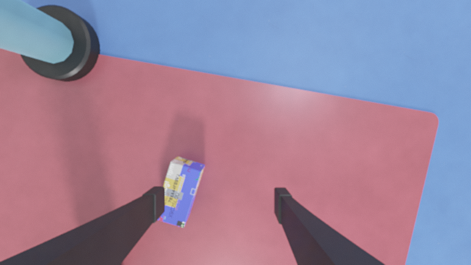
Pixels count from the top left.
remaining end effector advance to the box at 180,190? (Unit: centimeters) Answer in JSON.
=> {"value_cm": 9.6}
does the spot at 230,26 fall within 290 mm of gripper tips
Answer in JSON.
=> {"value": true}
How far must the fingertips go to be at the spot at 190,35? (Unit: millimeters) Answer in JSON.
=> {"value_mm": 222}
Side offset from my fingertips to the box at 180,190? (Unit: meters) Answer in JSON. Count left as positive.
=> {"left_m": 0.056}
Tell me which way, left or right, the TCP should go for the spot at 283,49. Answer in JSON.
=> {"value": "right"}
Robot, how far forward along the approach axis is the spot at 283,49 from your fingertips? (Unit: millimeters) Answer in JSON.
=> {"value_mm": 129}
